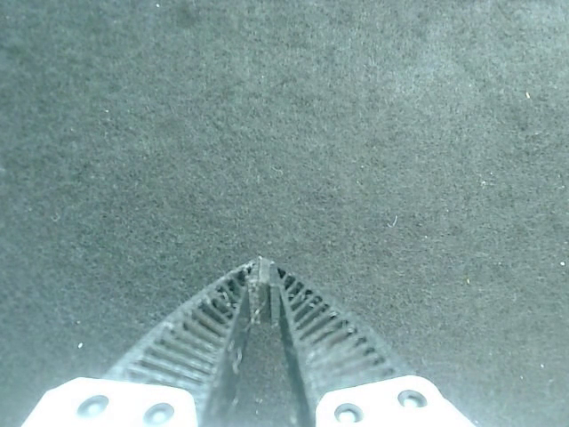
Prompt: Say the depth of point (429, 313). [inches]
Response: 5.4 inches.

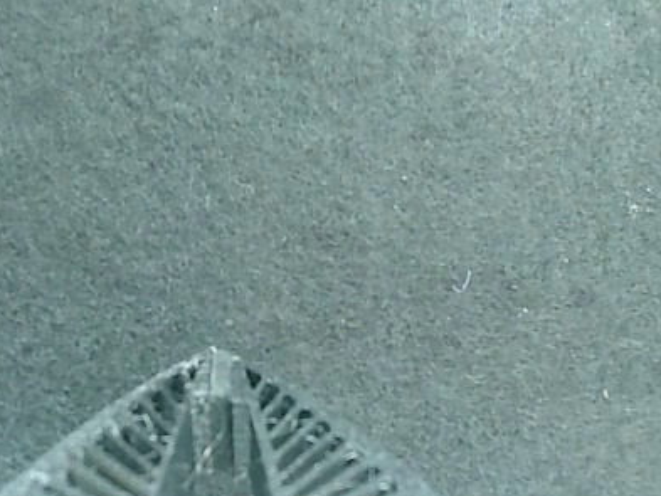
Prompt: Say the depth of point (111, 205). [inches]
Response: 5.4 inches.

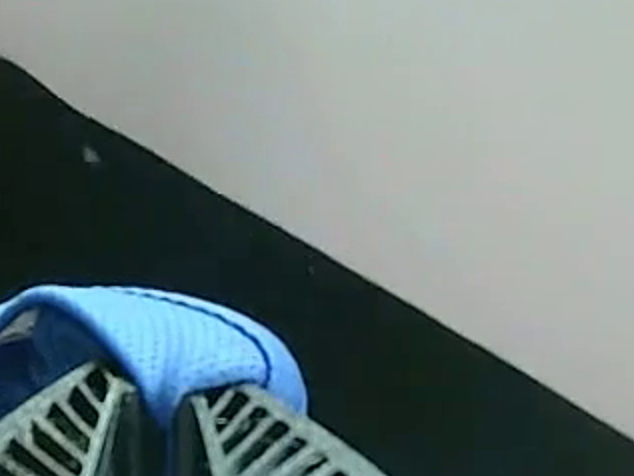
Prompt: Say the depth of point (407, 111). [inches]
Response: 15.0 inches.

